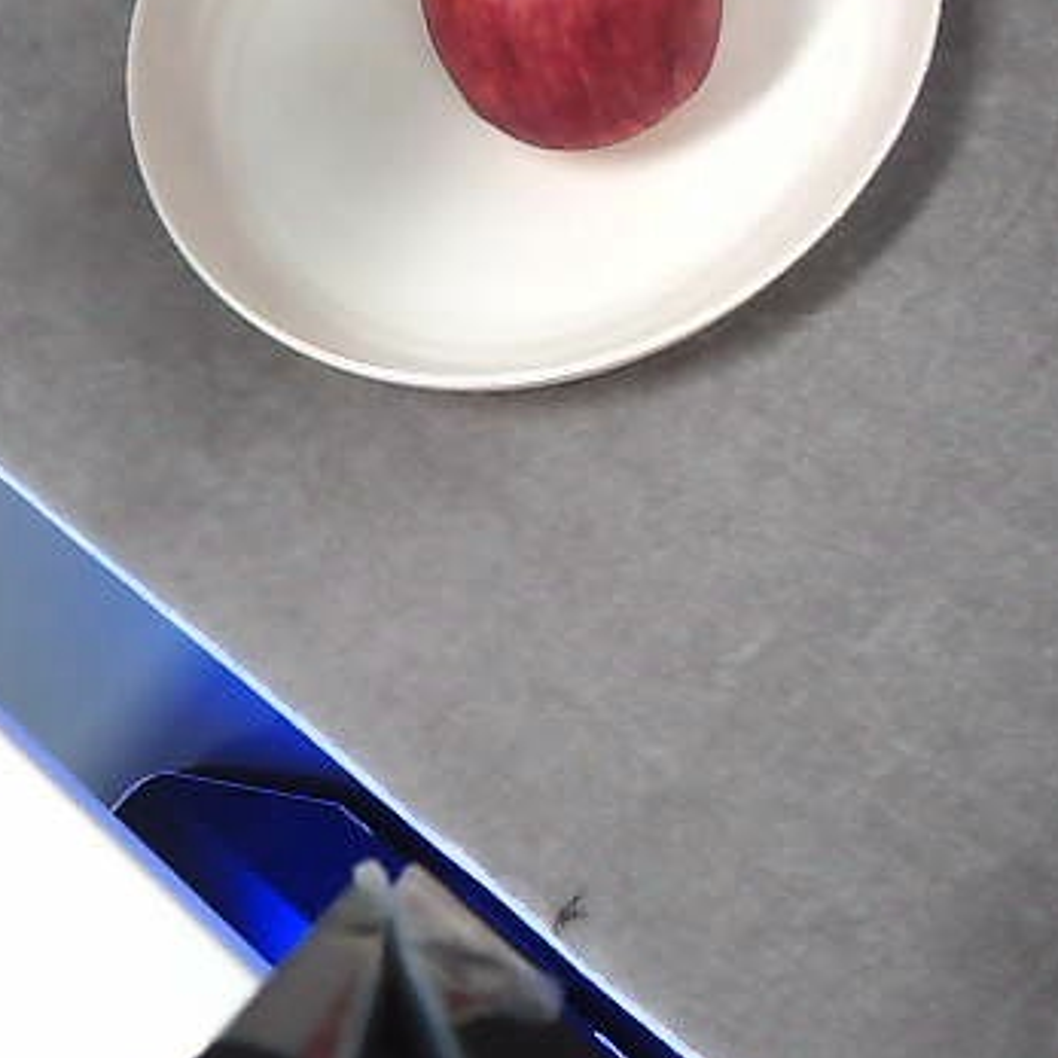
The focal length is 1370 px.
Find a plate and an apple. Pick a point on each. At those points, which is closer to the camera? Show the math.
Plate: at (419, 248), depth ≈ 35.5 cm
Apple: at (574, 28), depth ≈ 29.7 cm
Depths: 29.7 < 35.5
Closer: apple
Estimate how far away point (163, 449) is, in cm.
36.3
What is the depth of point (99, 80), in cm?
39.5
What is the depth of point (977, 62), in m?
0.333
